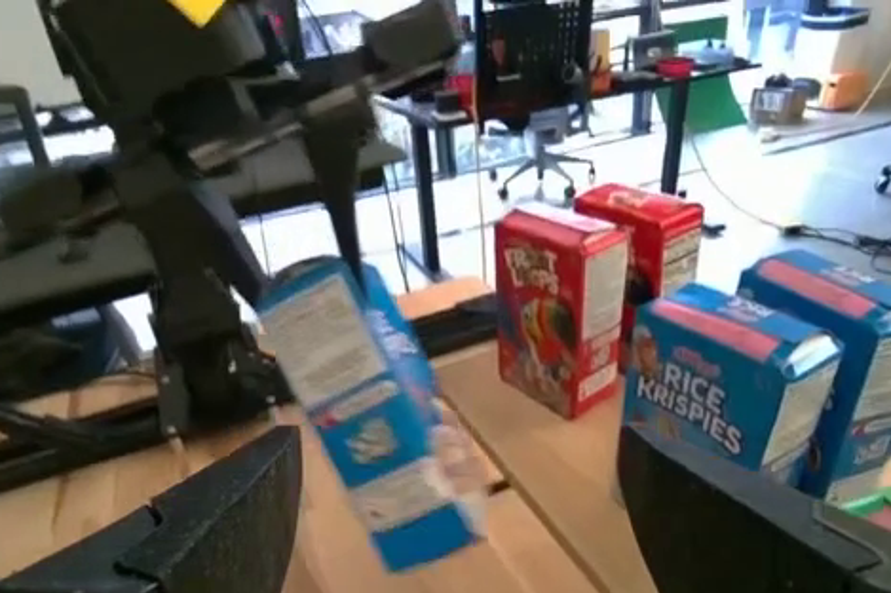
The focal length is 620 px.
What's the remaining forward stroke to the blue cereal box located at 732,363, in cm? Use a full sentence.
Measured along the approach axis, the fingertips are short of the blue cereal box located at 732,363 by 13.6cm.
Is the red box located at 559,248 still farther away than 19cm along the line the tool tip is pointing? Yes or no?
yes
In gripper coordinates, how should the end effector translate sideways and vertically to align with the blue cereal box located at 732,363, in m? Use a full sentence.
The in-plane displacement from the gripper axis to the blue cereal box located at 732,363 amounts to 0.120m right and 0.040m down.
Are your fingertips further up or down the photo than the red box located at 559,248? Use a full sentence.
The fingertips are further down in the photo.
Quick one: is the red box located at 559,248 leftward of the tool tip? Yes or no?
no
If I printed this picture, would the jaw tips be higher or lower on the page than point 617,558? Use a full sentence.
The jaw tips are higher in the picture.
